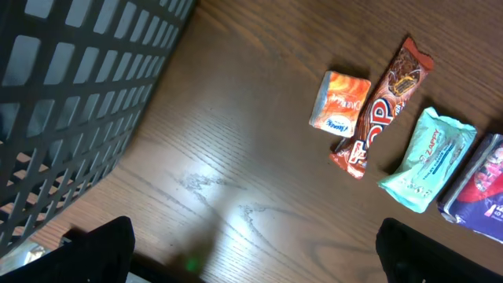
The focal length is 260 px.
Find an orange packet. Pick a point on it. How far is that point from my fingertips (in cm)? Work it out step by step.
Where the fingertips would meet: pixel (250, 232), depth ~ 9.5 cm
Orange packet: pixel (340, 102), depth ~ 31.1 cm
Forward = object depth - fingertip depth = 31.1 - 9.5 = 21.6 cm
Right of the fingertips ~ 10.7 cm
Down from the fingertips ~ -8.1 cm
Straight-line distance = sqrt(forward**2 + right**2 + down**2) = sqrt(21.6**2 + 10.7**2 + (-8.1)**2) = 25.4 cm
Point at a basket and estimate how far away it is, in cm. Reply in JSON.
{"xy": [71, 93], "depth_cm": 17.3}
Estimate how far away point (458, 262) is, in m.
0.062
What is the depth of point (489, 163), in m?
0.299
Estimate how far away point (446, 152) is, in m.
0.311
